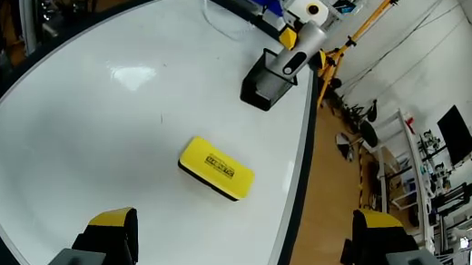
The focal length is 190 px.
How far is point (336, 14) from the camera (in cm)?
141.0
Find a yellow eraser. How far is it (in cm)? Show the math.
Location: (207, 163)
Edges: (185, 148), (248, 190)
Apparent span = sqrt((248 - 185)^2 + (190 - 148)^2) = 76 px
Actual span: about 10.8 cm
Distance = focal length * actual span / apparent span = 190 * 10.8 / 76 = 27.0 cm
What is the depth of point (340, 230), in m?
1.35
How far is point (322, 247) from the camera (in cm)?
119.0
